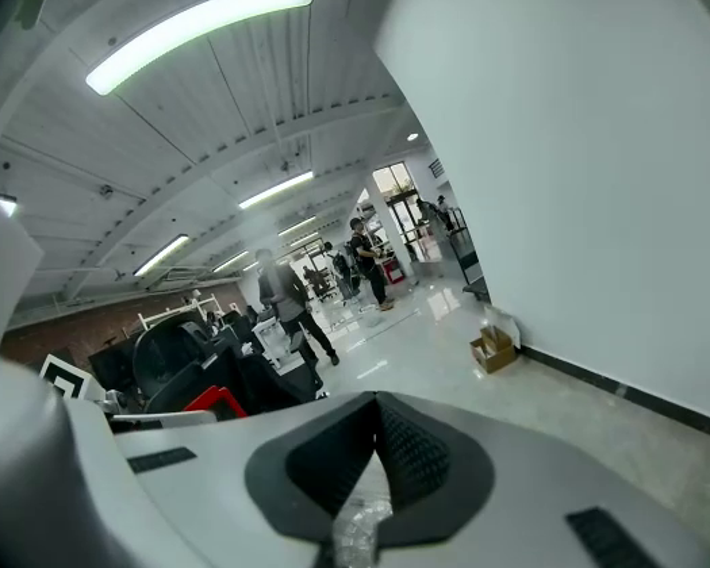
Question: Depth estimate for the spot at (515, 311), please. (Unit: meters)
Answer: About 1.058 m.

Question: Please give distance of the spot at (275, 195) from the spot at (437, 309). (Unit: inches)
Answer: About 149.0 in.

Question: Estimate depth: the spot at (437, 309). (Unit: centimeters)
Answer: About 250.8 cm.

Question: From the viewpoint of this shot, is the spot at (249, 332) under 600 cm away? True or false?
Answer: True.

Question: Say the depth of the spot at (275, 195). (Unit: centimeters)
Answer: About 401.0 cm.

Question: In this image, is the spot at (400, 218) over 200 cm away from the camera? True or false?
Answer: True.

